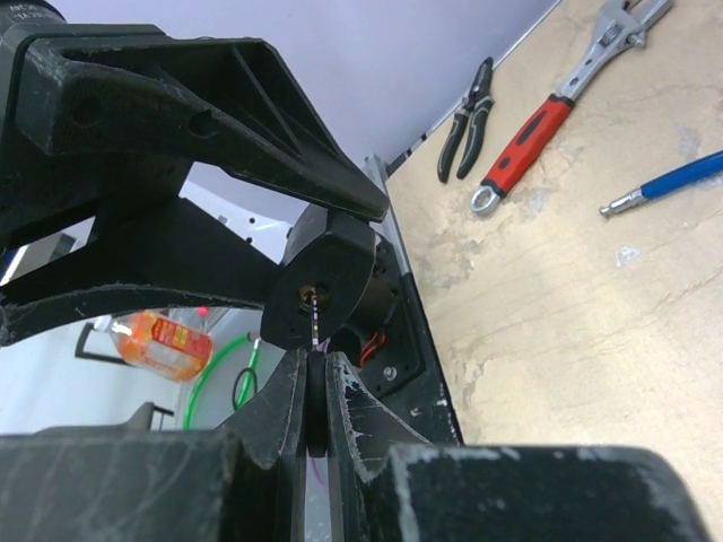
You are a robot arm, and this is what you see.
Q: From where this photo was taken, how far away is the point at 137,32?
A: 12.8 cm
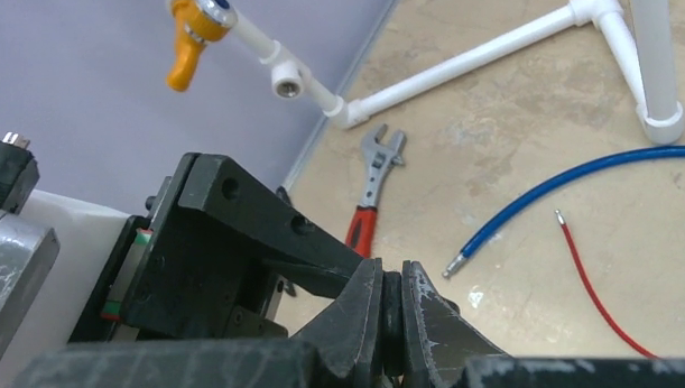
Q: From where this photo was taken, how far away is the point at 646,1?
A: 30.7 cm
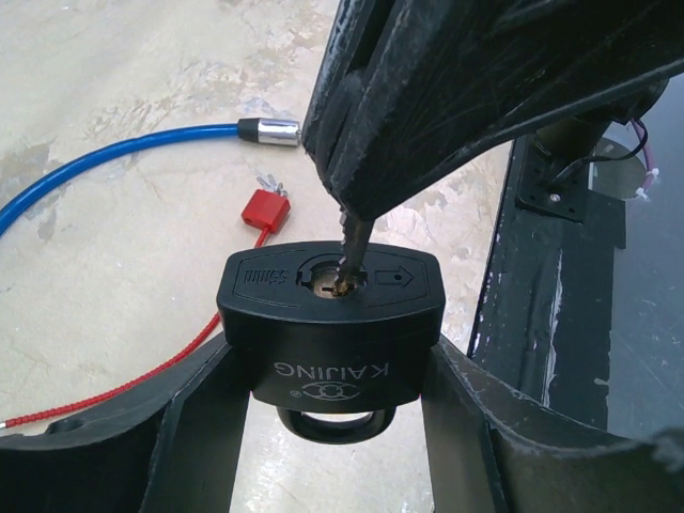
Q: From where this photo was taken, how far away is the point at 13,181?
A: 42.6 cm
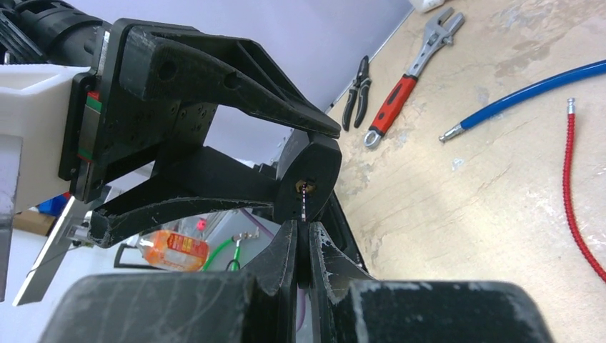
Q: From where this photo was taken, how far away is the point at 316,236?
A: 11.4 cm
